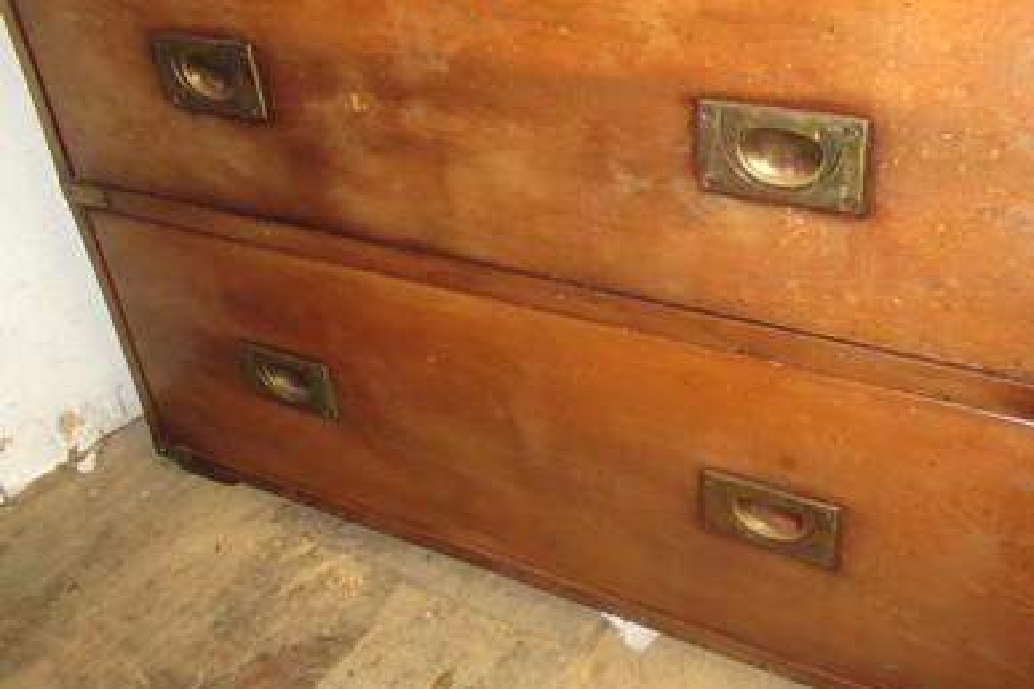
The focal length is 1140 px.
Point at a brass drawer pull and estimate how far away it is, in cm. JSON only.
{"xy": [784, 156], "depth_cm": 62.6}
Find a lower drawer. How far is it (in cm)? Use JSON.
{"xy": [637, 468], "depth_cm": 76.6}
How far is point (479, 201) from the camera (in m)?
0.72
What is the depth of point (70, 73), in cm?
83.9
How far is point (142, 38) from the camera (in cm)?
78.8
